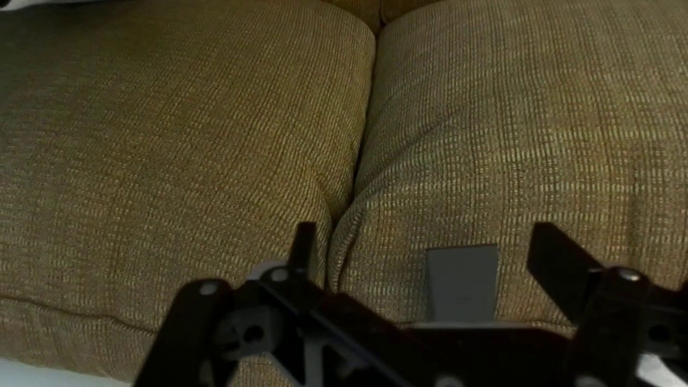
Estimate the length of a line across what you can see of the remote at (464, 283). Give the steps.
Real span: about 4.7 cm
Endpoints: (428, 283), (496, 283)
Span in the image = 496 - 428 = 68 px
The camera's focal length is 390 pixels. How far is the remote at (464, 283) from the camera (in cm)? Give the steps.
Distance from the camera = focal length * real span / span in the image = 390 * 4.7 / 68 = 27.0 cm
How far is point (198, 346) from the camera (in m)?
0.086
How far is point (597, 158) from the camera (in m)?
0.294
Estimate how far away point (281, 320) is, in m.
0.114
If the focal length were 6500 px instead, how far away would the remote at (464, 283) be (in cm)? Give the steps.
Distance from the camera = focal length * real span / span in the image = 6500 * 4.7 / 68 = 449.3 cm
